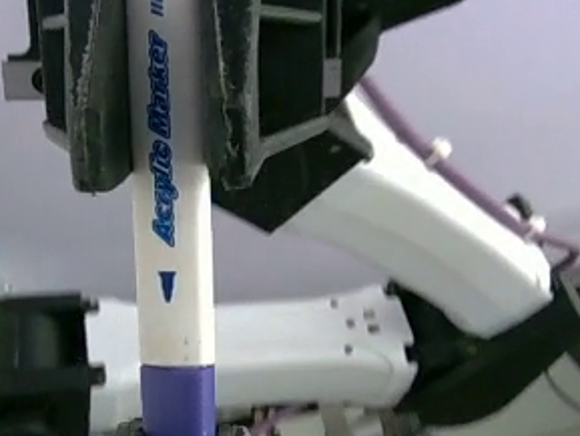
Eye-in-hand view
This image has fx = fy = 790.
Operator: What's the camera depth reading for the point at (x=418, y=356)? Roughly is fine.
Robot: 0.45 metres.
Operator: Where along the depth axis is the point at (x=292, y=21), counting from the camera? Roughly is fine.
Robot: 0.17 metres.
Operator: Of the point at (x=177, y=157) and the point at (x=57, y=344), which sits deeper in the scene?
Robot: The point at (x=57, y=344).
